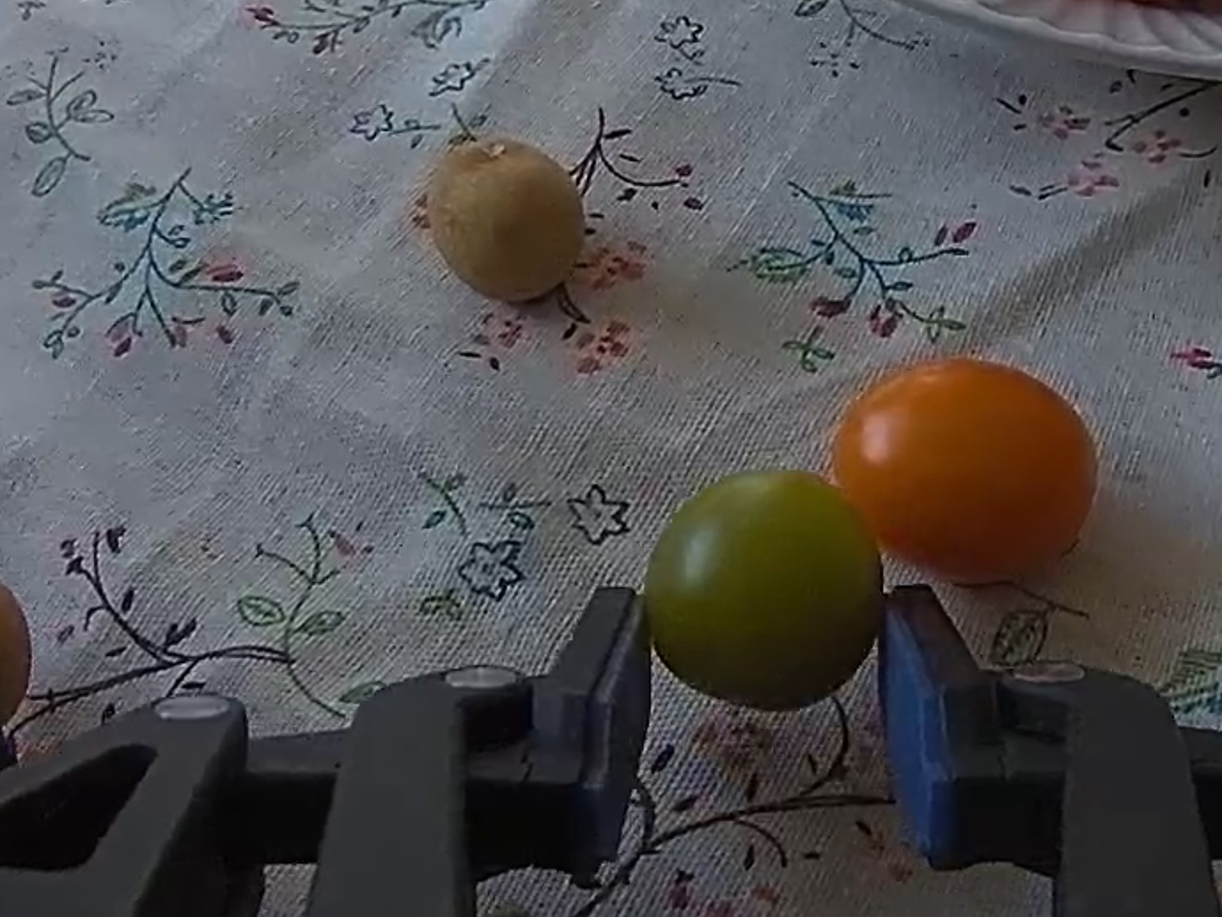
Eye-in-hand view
Viewing this image upside down (turned, not mirrored), which side of the orange tomato @ x=962, y=469 is the green tomato @ x=761, y=589 on, right or left? -> right
Using only one horizontal arrow key, which one, right or left, walks a crosshair from the green tomato @ x=761, y=589 onto the orange tomato @ x=962, y=469? -> right
